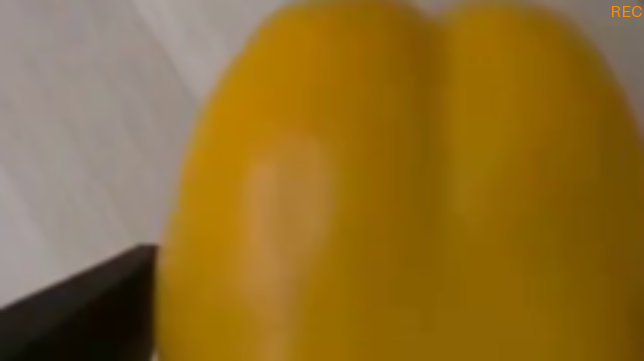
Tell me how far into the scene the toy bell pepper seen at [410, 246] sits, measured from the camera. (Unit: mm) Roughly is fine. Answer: About 80 mm.
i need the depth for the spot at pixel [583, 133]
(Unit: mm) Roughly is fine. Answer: About 84 mm.
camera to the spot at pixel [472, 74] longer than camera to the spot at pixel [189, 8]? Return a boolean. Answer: False
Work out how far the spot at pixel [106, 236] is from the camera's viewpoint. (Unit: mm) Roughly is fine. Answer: About 150 mm.
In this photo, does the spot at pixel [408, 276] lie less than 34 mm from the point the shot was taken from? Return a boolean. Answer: False
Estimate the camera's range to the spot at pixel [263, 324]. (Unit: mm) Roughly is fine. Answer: About 80 mm.
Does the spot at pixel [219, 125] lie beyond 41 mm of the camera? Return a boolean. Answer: True
